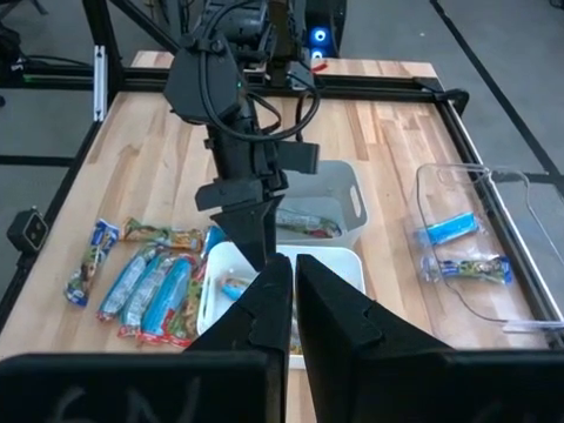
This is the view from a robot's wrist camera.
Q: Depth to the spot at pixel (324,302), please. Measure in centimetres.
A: approx. 7.7 centimetres
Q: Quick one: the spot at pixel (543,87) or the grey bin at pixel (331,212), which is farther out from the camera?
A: the spot at pixel (543,87)
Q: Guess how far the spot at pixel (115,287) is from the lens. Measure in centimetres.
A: approx. 50.6 centimetres
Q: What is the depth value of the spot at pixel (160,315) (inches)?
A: approx. 19.2 inches
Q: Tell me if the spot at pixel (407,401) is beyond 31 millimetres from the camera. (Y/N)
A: Y
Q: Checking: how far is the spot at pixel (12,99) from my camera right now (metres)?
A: approx. 2.146 metres
